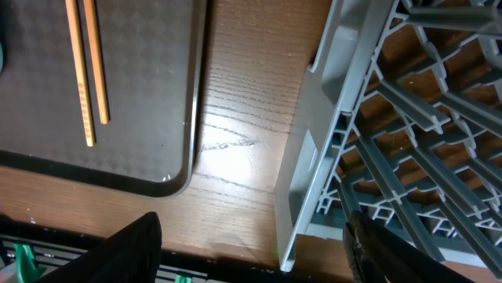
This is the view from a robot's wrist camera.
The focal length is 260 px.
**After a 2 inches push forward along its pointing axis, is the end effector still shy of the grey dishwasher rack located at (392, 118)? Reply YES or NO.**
YES

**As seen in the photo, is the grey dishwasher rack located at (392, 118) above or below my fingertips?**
above

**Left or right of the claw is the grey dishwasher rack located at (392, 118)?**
right

